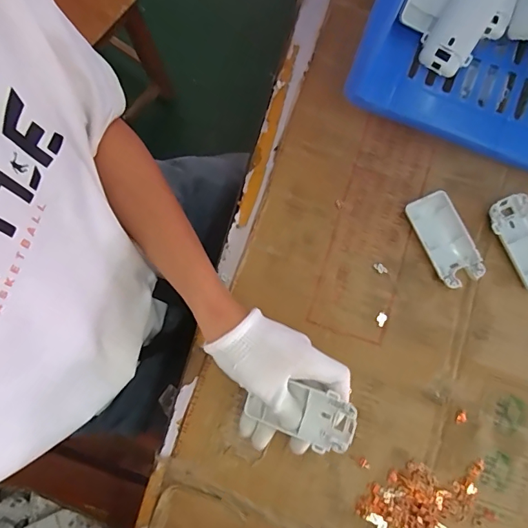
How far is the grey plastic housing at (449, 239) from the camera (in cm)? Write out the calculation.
Edges: (428, 194), (474, 280)
True span ≈ 9.9 cm
Apparent span = √((474 - 428)² + (280 - 194)²) = 98 px
Focal length ≈ 440 px
Depth = focal length × true span / apparent span = 440 × 9.9 / 98 = 44.4 cm
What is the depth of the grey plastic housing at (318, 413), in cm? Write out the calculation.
Edges: (247, 394), (352, 441)
True span ≈ 10.0 cm
Apparent span = √((352 - 247)² + (441 - 394)²) = 115 px
Depth = focal length × true span / apparent span = 440 × 10.0 / 115 = 38.3 cm
